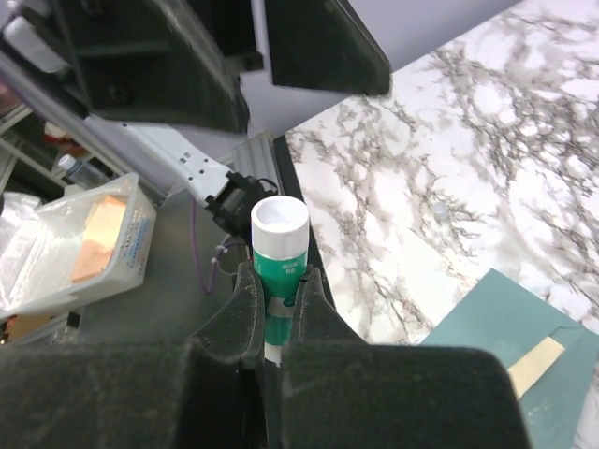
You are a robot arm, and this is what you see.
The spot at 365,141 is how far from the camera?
675 millimeters
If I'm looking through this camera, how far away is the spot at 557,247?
434 millimeters
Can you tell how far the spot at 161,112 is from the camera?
132 millimeters
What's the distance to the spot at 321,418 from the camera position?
30 millimeters
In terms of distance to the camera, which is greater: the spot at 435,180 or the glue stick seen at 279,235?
The spot at 435,180
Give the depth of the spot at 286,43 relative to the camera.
166 millimeters
